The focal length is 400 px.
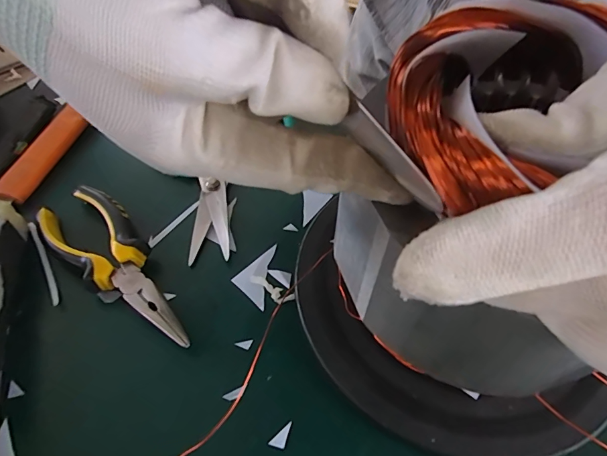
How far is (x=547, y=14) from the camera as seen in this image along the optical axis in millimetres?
158

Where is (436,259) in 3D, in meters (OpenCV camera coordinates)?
(0.030, 0.007, 0.090)

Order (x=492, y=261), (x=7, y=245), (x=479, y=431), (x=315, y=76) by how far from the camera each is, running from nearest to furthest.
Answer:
(x=492, y=261) < (x=315, y=76) < (x=479, y=431) < (x=7, y=245)

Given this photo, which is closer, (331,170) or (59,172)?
(331,170)

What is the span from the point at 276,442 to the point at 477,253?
0.168 meters

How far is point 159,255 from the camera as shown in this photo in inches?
10.80

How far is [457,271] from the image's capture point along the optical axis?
0.087 meters

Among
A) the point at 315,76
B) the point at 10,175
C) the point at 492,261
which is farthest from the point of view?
the point at 10,175

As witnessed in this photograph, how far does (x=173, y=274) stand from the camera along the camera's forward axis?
0.263 metres

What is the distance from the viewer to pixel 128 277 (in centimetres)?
24.7

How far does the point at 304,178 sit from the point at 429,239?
57mm

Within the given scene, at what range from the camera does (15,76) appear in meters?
0.422

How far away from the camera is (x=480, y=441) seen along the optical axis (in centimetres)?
19.6

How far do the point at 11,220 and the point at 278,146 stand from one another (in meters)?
0.224

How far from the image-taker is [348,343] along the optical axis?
229 mm

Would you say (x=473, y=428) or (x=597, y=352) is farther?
(x=473, y=428)

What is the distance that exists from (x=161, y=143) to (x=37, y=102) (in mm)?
330

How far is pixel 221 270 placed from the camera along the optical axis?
26.4cm

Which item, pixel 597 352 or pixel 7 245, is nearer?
pixel 597 352

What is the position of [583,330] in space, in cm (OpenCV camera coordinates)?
(7.1, 2.6, 10.1)

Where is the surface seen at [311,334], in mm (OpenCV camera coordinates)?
(4, 62, 231)

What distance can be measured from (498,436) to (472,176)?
14.5 centimetres

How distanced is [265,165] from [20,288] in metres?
0.206
